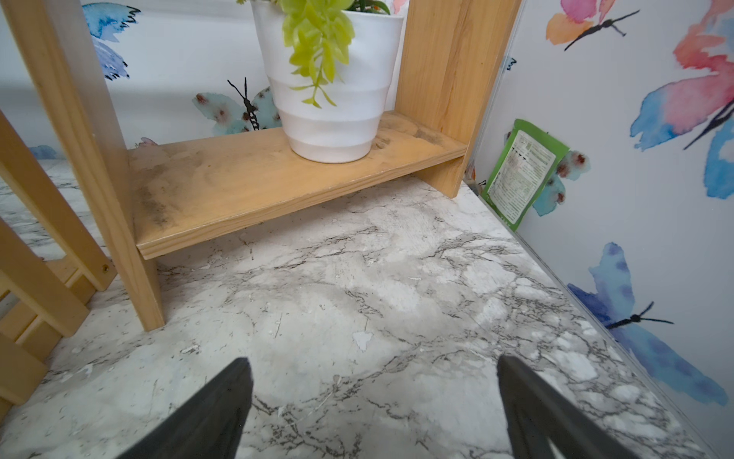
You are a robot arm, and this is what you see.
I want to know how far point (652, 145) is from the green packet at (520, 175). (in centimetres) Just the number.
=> 14.8
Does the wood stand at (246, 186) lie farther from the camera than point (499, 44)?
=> no
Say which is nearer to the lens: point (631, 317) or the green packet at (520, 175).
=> point (631, 317)
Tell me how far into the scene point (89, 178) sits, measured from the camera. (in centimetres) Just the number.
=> 13.0
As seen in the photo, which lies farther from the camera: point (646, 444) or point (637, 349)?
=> point (637, 349)
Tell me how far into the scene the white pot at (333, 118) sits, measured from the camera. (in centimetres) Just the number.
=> 22.5
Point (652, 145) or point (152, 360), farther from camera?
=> point (652, 145)
